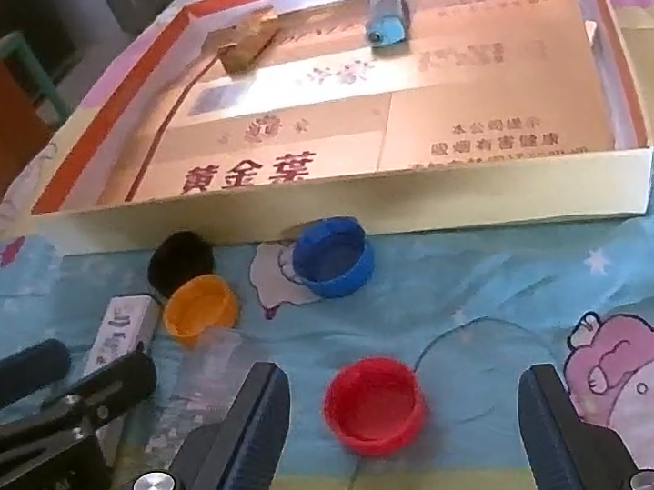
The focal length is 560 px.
**If this photo were printed on thin paper and viewed through the back against a light, would the red bottle cap at pixel (375, 410) appear to the right or left of the orange cap at pixel (203, 304)? Return JSON.**
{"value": "left"}

**If some code reports x(the orange cap at pixel (203, 304)) > x(the red bottle cap at pixel (375, 410)) for this photo, which way across the image, right or left, does its x-axis run? Return JSON.**
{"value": "left"}

